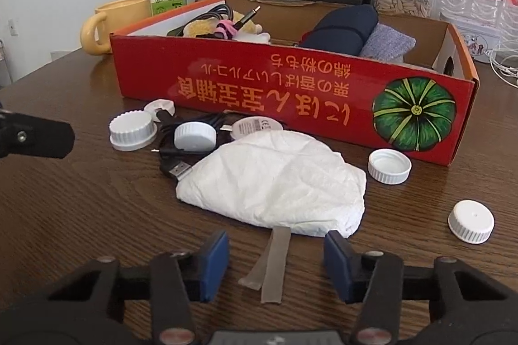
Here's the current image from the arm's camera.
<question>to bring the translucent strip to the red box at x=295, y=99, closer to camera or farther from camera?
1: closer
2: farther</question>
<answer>2</answer>
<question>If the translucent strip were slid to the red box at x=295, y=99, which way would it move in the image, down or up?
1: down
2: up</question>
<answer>2</answer>
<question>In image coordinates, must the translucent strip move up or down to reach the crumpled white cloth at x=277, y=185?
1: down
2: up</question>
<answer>2</answer>
